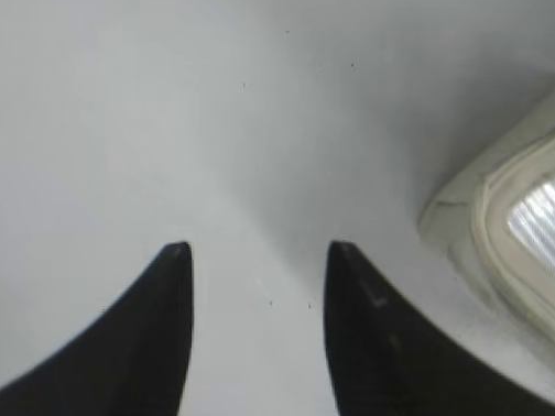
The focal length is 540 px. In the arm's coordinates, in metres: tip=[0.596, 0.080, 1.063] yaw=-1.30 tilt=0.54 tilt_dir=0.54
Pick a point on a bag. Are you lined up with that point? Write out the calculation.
Bag: at (533, 220)
Where the gripper would land: (310, 235)
Error right in the image ≈ 0.110 m
Error up in the image ≈ 0.013 m
Image right, in the arm's axes = (cos(yaw), sin(yaw)) = (cos(-1.30), sin(-1.30)) = (0.267, -0.964)
Image up, in the arm's axes = (-sin(yaw), cos(yaw)) = (0.964, 0.267)
Move = error right × image right + error up × image up = 0.110 × (0.267, -0.964) + 0.013 × (0.964, 0.267) = (0.042, -0.103) m
Goal = tip + move = (0.596, 0.080) + (0.042, -0.103) = (0.638, -0.023) m
Length of the move = √(0.042² + (-0.103)²) = 0.111 m
Lined up (within 0.02 m)? 0.111 ≥ 0.02, so no
